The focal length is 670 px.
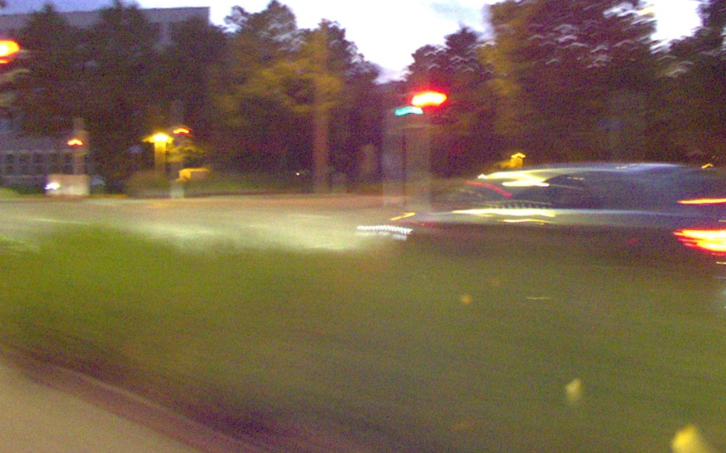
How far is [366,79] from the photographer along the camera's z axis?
56017 millimetres

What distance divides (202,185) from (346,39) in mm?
23558

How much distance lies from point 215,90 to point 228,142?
3265 mm

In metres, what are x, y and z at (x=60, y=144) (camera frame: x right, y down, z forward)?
(-21.65, -5.79, 48.92)

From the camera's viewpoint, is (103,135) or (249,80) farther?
(103,135)

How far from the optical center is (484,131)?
47.1 m

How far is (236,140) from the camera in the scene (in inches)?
1608

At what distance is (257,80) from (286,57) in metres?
2.72

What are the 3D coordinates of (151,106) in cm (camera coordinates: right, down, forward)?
(-1410, -791, 4519)

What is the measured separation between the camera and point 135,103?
147 feet

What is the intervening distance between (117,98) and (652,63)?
121 ft

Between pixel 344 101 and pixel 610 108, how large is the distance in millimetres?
20893

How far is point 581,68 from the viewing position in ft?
87.6

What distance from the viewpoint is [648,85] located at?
82.4ft

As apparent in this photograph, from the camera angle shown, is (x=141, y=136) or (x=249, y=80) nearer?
(x=249, y=80)

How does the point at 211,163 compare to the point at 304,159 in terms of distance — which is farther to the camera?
the point at 304,159

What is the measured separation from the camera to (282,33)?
41.5 metres

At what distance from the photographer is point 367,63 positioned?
2313 inches

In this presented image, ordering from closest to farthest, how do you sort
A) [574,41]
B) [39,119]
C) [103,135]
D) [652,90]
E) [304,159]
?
[652,90] < [574,41] < [39,119] < [103,135] < [304,159]

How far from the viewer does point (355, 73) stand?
5726 cm

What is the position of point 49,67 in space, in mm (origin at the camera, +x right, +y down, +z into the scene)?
(-20094, -9980, 43412)

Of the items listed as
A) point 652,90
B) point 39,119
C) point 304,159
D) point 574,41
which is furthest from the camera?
point 304,159

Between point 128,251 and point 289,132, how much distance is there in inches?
1581
